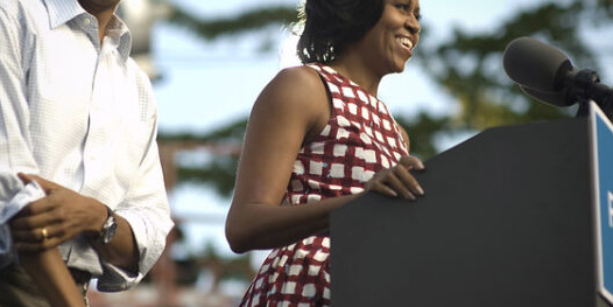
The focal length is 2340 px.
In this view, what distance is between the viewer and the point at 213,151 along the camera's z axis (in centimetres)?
3380

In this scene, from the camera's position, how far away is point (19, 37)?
429cm

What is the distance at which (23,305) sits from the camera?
4.09 meters

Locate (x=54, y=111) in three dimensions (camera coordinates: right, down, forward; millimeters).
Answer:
(-457, -76, 4236)

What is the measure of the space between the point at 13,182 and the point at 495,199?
83 centimetres

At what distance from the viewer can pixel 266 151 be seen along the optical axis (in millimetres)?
4683

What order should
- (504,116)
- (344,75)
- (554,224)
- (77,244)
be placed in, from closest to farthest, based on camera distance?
(554,224) → (77,244) → (344,75) → (504,116)

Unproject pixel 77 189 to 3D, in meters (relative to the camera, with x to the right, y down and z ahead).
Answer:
(-0.41, 0.07, 4.23)

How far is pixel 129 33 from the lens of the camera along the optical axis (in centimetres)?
483

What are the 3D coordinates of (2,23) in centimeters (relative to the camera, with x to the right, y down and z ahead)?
(-55, -24, 426)

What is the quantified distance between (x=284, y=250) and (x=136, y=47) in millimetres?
12068

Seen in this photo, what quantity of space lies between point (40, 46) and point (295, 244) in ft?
2.61

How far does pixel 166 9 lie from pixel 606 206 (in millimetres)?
18002

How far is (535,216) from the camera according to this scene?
366cm

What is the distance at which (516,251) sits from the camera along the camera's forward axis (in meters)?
3.68

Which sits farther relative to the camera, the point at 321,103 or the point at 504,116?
the point at 504,116

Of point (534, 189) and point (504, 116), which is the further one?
point (504, 116)

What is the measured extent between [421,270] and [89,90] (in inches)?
34.3

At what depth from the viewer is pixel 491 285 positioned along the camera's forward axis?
3717mm

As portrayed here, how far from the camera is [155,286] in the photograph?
32.2 metres

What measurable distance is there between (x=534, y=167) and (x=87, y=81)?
1080 mm

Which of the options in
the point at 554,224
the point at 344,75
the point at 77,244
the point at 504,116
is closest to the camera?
the point at 554,224
